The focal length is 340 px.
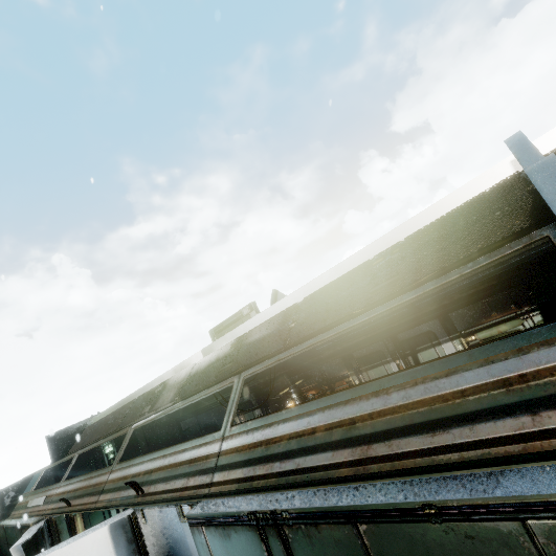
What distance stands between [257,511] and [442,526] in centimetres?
142

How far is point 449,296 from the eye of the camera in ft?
26.5

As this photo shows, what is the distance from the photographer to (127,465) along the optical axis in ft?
18.7

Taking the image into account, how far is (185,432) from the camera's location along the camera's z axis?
707 inches

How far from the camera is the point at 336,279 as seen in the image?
522 cm

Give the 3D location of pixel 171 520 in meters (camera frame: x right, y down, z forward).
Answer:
(-1.14, 2.61, 3.82)

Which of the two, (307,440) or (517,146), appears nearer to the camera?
(307,440)

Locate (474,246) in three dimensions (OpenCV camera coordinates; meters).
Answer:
(2.00, -0.32, 3.31)

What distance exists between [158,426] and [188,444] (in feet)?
48.1

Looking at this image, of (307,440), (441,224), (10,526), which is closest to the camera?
(307,440)

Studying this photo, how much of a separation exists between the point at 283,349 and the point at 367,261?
70.3 inches

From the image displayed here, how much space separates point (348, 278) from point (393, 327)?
16.6 ft

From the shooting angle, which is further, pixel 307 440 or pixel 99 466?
pixel 99 466

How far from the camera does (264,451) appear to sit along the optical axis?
316 cm

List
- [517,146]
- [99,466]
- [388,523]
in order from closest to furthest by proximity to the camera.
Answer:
[388,523]
[517,146]
[99,466]

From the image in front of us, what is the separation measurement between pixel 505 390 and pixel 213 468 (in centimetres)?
301

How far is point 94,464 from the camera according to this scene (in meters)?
15.0

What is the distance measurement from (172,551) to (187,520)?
1015 millimetres

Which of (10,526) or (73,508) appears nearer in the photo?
(73,508)

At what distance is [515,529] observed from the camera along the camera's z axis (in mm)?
1444

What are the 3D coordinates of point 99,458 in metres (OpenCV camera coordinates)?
(-7.62, 7.72, 15.22)

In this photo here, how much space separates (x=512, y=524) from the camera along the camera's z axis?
1.45m

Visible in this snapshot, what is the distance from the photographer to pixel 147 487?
468 centimetres
